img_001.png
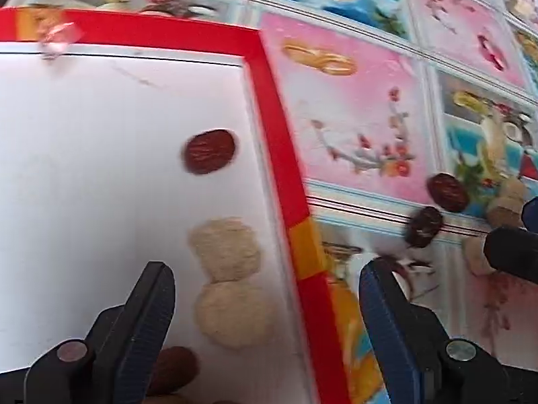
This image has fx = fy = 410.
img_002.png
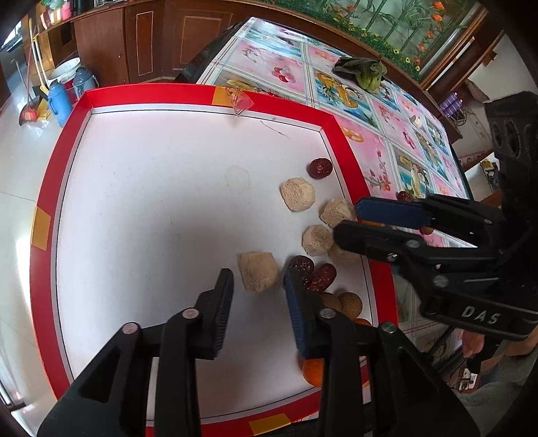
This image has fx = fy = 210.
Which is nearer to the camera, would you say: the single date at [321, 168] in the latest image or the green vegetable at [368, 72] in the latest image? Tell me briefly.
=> Looks like the single date.
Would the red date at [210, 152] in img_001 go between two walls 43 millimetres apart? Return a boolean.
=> True
